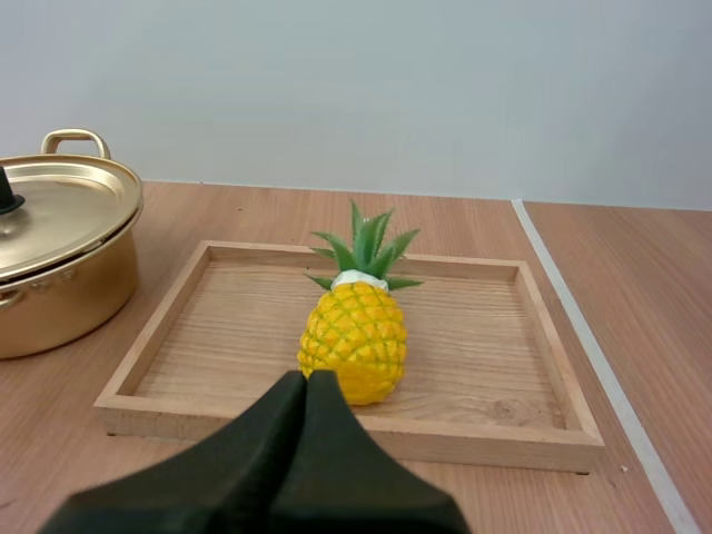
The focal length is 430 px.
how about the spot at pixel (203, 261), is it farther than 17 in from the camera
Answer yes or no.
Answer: no
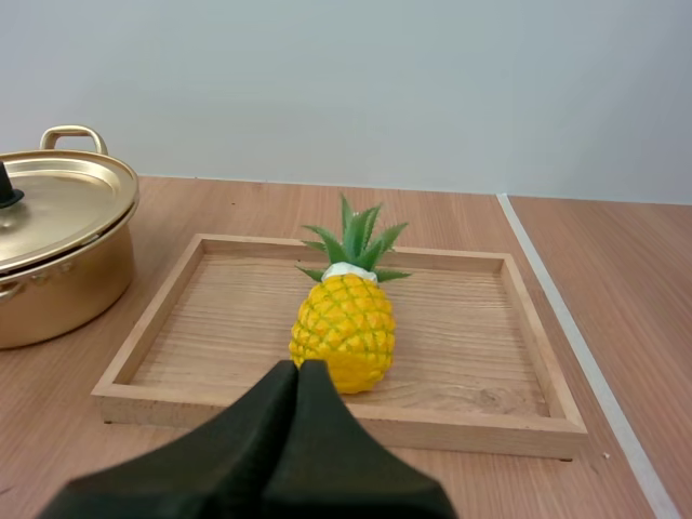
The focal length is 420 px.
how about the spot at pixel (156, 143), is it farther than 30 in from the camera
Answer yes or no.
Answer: no
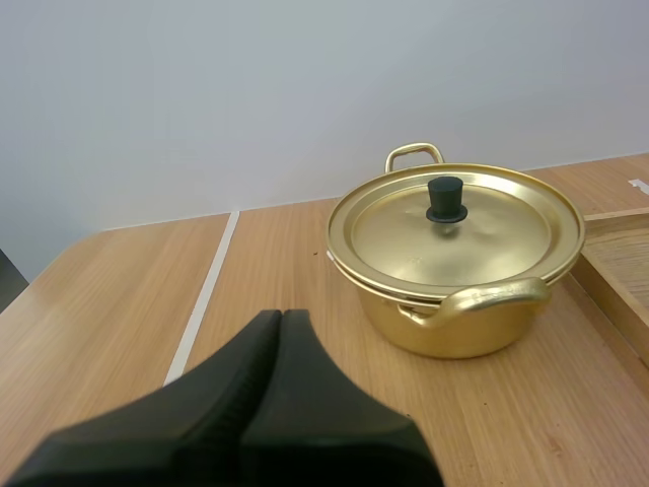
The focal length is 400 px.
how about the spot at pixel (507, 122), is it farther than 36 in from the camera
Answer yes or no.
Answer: no
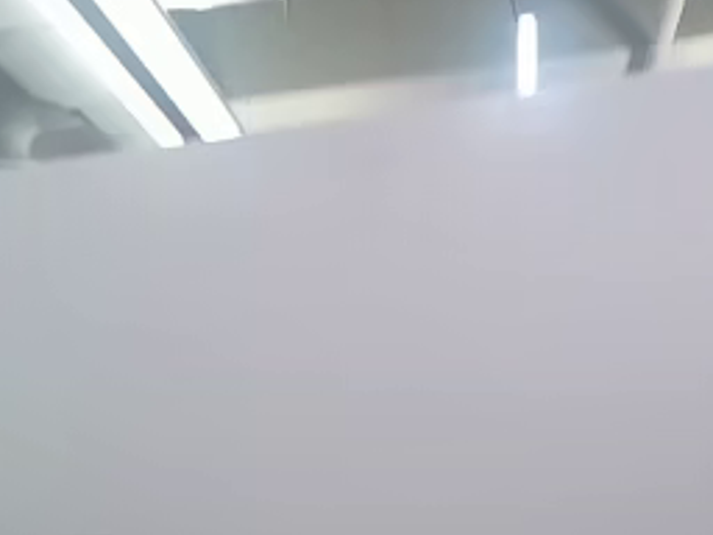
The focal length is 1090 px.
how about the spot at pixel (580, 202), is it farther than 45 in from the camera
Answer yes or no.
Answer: no
